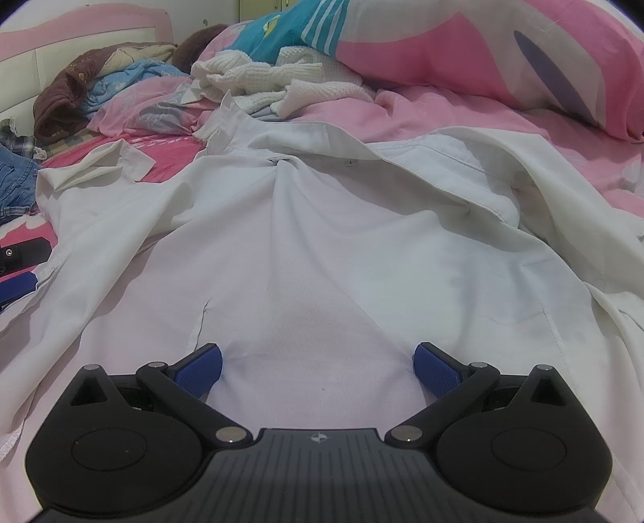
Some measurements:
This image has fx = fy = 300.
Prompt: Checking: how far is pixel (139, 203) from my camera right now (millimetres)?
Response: approx. 212 millimetres

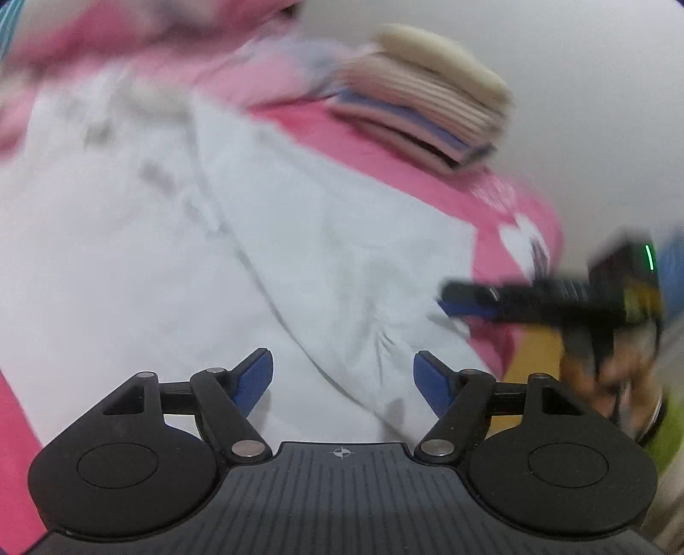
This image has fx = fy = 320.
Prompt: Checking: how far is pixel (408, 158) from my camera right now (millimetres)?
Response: approx. 531 millimetres

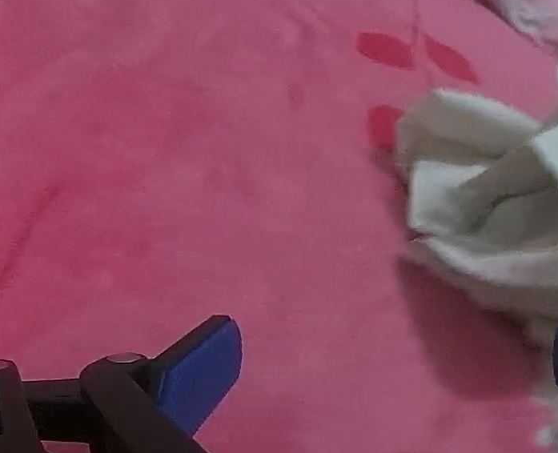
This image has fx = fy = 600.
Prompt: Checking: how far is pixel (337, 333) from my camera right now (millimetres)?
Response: approx. 206 millimetres

